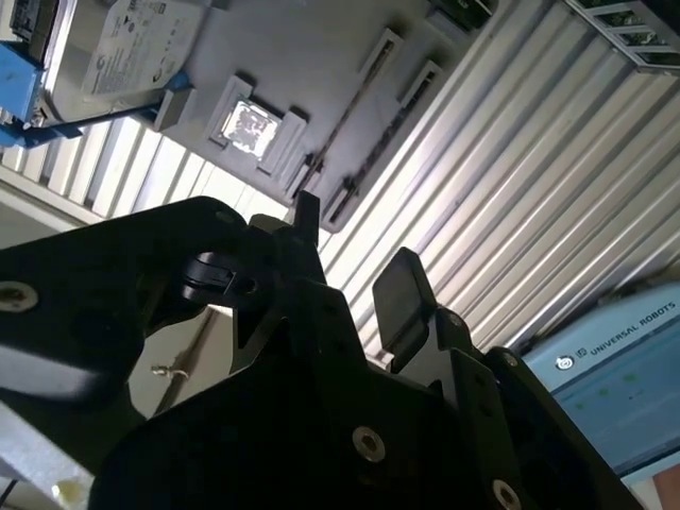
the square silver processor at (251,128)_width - 35 millimetres
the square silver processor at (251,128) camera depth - 320 millimetres
